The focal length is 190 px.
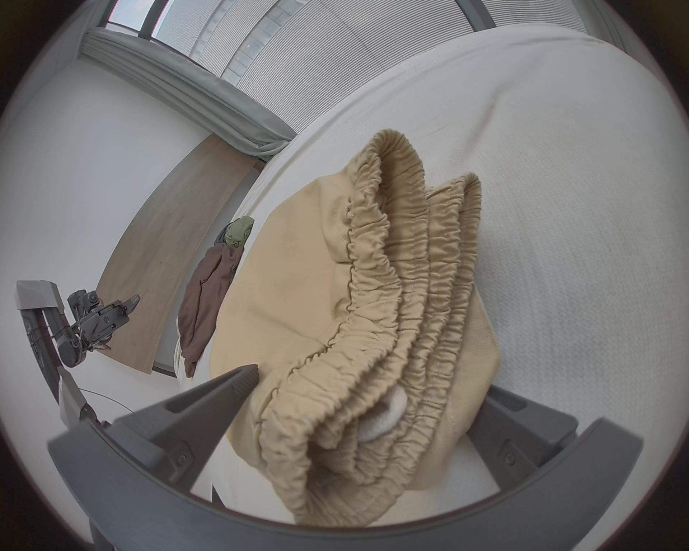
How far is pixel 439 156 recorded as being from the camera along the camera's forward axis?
12.5 cm

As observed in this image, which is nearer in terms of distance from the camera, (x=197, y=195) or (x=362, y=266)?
(x=362, y=266)

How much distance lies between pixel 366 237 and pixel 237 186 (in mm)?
1299

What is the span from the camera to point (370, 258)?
71mm

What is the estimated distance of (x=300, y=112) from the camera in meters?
0.941

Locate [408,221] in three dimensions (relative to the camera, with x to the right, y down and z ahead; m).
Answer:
(0.027, -0.023, 0.073)

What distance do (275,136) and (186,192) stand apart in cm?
66.3

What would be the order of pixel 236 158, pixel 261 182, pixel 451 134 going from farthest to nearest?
pixel 236 158 → pixel 261 182 → pixel 451 134

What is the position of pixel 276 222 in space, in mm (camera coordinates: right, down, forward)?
(-70, -55, 183)

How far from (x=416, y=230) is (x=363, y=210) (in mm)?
24

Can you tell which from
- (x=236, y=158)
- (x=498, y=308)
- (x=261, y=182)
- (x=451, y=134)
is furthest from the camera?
(x=236, y=158)

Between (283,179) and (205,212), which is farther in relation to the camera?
(205,212)

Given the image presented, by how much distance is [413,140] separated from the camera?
0.157 metres

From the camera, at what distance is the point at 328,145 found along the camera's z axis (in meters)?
0.347

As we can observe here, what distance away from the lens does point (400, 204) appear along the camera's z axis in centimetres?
7.3

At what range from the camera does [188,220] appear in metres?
0.797

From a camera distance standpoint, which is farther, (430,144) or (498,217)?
(430,144)

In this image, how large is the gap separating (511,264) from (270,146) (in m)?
1.415

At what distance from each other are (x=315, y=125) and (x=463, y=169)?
0.957 metres

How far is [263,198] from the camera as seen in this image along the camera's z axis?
1.810 ft

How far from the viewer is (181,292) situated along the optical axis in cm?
73.0

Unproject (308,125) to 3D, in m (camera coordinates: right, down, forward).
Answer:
(-0.230, -1.010, 1.023)

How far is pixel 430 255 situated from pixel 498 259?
1.50 inches
